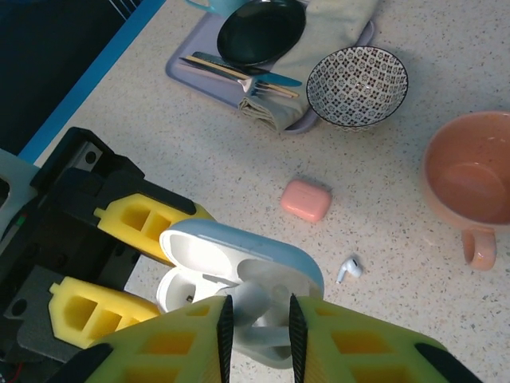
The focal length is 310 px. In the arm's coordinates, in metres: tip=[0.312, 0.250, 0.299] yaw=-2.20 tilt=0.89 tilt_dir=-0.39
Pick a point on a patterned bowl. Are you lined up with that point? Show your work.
Patterned bowl: at (358, 84)
Going straight down, the gripper lands at: (266, 311)
Gap right in the image ≈ 0.065 m
Gap up in the image ≈ 0.295 m
Image right, in the arm's axes = (cos(yaw), sin(yaw)) = (cos(-2.20), sin(-2.20)) = (-0.589, -0.808)
Image up, in the arm's axes = (-sin(yaw), cos(yaw)) = (0.808, -0.589)
Move = gap right × image right + gap up × image up = 0.065 × (-0.589, -0.808) + 0.295 × (0.808, -0.589) = (0.200, -0.226) m
Target = tip + move = (0.312, 0.250) + (0.200, -0.226) = (0.512, 0.024) m
Distance to move = √(0.200² + (-0.226)²) = 0.302 m
Lined up (within 0.02 m)? 0.302 ≥ 0.02, so no
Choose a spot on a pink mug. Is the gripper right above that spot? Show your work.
Pink mug: at (470, 179)
Going straight down, the gripper lands at: (266, 311)
Gap right in the image ≈ 0.168 m
Gap up in the image ≈ 0.146 m
Image right, in the arm's axes = (cos(yaw), sin(yaw)) = (cos(-2.20), sin(-2.20)) = (-0.589, -0.808)
Image up, in the arm's axes = (-sin(yaw), cos(yaw)) = (0.808, -0.589)
Move = gap right × image right + gap up × image up = 0.168 × (-0.589, -0.808) + 0.146 × (0.808, -0.589) = (0.019, -0.222) m
Target = tip + move = (0.312, 0.250) + (0.019, -0.222) = (0.331, 0.028) m
Distance to move = √(0.019² + (-0.222)²) = 0.223 m
Lined up (within 0.02 m)? 0.223 ≥ 0.02, so no
